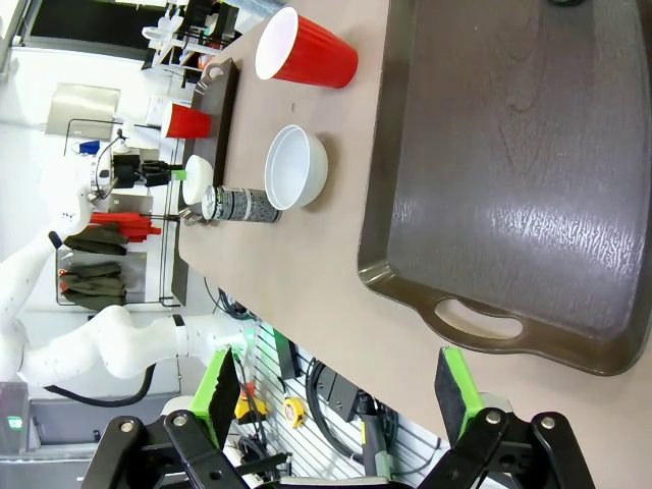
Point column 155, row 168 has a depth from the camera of 74.9 centimetres.
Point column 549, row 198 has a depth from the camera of 25.1 centimetres.
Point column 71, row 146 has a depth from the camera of 311.0 centimetres.
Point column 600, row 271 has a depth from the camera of 21.7 centimetres.
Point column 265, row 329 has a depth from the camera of 92.3 centimetres.
